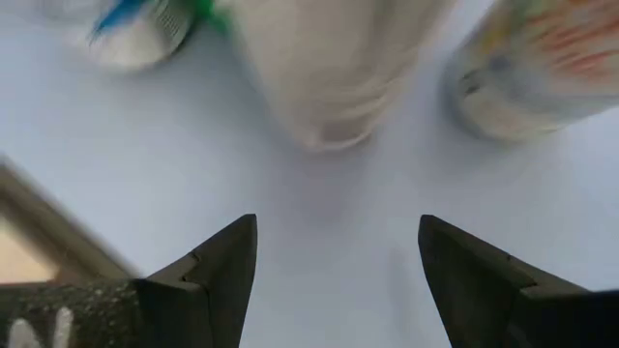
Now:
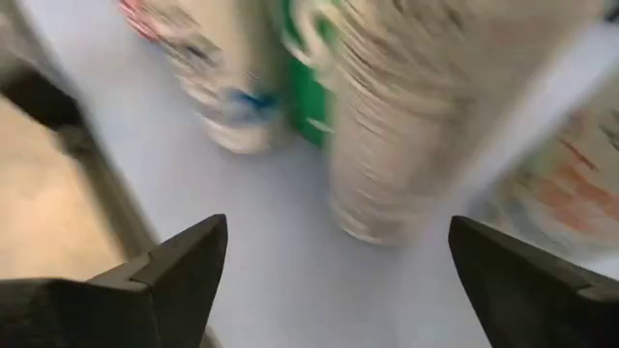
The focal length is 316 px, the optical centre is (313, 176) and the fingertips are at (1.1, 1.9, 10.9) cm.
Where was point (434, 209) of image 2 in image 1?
[402, 87]
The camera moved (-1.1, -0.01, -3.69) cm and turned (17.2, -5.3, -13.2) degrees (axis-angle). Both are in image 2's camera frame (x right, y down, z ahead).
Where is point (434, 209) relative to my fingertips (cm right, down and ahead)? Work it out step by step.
Same point in image 1: (402, 87)
Lens distortion: small
Without the rotation = (402, 87) rotated by (-17.2, 5.3, 13.2) degrees = (439, 208)
Disparity in x = 439 - 434 = 5 px, too small to triangulate
Depth ≈ 18.9 cm
Right of the camera = (x - centre x) · depth / focal length = (434 - 313) · 18.9 / 316 = 7.2 cm
Down from the camera = (y - centre y) · depth / focal length = (209 - 176) · 18.9 / 316 = 2.0 cm
From the fingertips = (right, down, depth) - fingertips = (7.2, 2.0, 18.9) - (1.1, 1.9, 10.9) = (6.1, 0.1, 8.0) cm
Between the fingers? no
